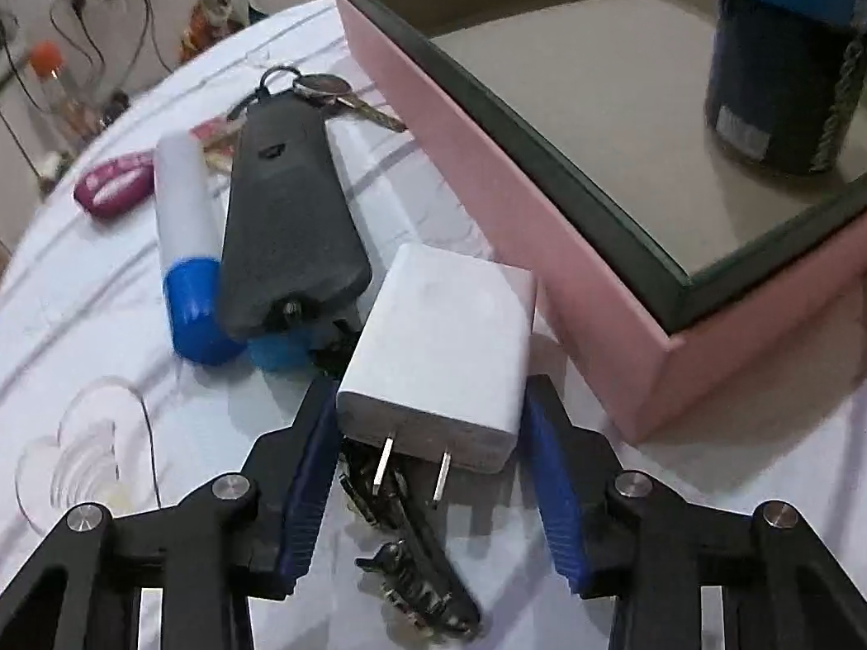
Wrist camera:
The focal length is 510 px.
Is the white USB charger block at (436,372) narrow enough to grasp if the fingers open to 6 cm?
A: Yes B: No
=> A: Yes
With respect to the white USB charger block at (436,372), is the blue cap at (192,279) on the right or the left as seen in the photo?
A: right B: left
=> B: left
To be at the white USB charger block at (436,372), must the shallow box at (546,59) go farther from the camera or closer to it?
A: farther B: closer
=> B: closer
In camera terms, the target is the blue cap at (192,279): what left/right, up/down and forward/back move should the shallow box at (546,59) make to get there?
A: right: 14.1 cm, down: 11.5 cm and back: 10.5 cm B: right: 14.1 cm, up: 11.5 cm and back: 10.5 cm C: left: 14.1 cm, down: 11.5 cm and back: 10.5 cm D: left: 14.1 cm, up: 11.5 cm and back: 10.5 cm
=> C: left: 14.1 cm, down: 11.5 cm and back: 10.5 cm
Compared with the shallow box at (546,59), is the white USB charger block at (436,372) down or up in the picture?
A: up B: down
=> B: down
